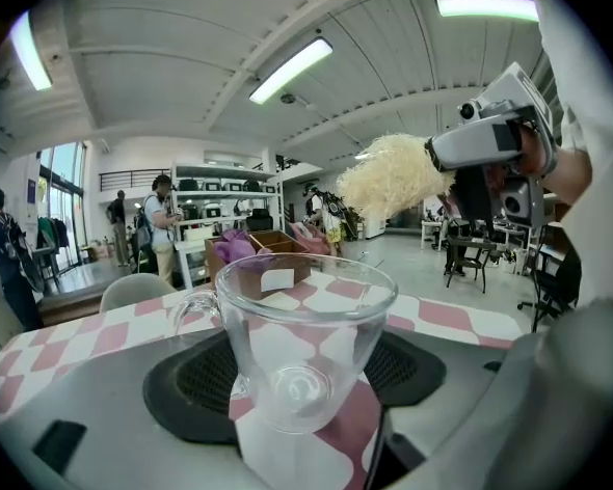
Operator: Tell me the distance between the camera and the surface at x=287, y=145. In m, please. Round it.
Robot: Approx. 3.5 m.
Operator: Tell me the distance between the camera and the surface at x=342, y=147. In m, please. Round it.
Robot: Approx. 4.0 m.
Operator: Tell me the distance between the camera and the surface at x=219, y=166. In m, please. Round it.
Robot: Approx. 2.2 m.
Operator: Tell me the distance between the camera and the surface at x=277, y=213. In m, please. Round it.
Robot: Approx. 3.5 m.
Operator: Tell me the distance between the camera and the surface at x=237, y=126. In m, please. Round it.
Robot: Approx. 2.6 m.
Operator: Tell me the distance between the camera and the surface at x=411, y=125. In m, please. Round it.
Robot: Approx. 2.5 m.
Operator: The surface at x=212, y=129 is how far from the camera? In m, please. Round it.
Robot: Approx. 2.3 m.
